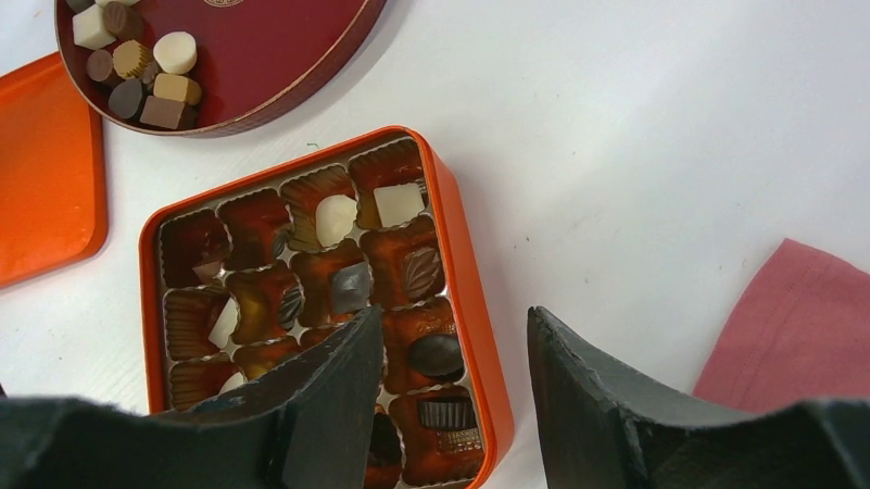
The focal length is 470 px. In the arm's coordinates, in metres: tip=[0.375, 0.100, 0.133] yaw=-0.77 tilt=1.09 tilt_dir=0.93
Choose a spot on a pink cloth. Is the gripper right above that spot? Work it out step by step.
Pink cloth: at (820, 337)
Spot straight below the gripper: (506, 332)
Error right in the image ≈ 0.153 m
Error up in the image ≈ -0.004 m
Image right, in the arm's axes = (cos(yaw), sin(yaw)) = (cos(-0.77), sin(-0.77)) = (0.718, -0.696)
Image up, in the arm's axes = (-sin(yaw), cos(yaw)) = (0.696, 0.718)
Move = error right · image right + error up · image up = 0.153 · (0.718, -0.696) + (-0.004) · (0.696, 0.718) = (0.107, -0.109) m
New position = tip + move = (0.375, 0.100) + (0.107, -0.109) = (0.482, -0.009) m
Length of the move = √(0.107² + (-0.109)²) = 0.153 m
Lined up (within 0.02 m)? 0.153 ≥ 0.02, so no
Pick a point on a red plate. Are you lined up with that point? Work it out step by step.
Red plate: at (276, 44)
Spot straight below the gripper: (506, 332)
Error right in the image ≈ -0.163 m
Error up in the image ≈ 0.210 m
Image right, in the arm's axes = (cos(yaw), sin(yaw)) = (cos(-0.77), sin(-0.77)) = (0.718, -0.696)
Image up, in the arm's axes = (-sin(yaw), cos(yaw)) = (0.696, 0.718)
Move = error right · image right + error up · image up = -0.163 · (0.718, -0.696) + 0.210 · (0.696, 0.718) = (0.029, 0.264) m
New position = tip + move = (0.375, 0.100) + (0.029, 0.264) = (0.404, 0.364) m
Length of the move = √(0.029² + 0.264²) = 0.266 m
Lined up (within 0.02 m)? 0.266 ≥ 0.02, so no
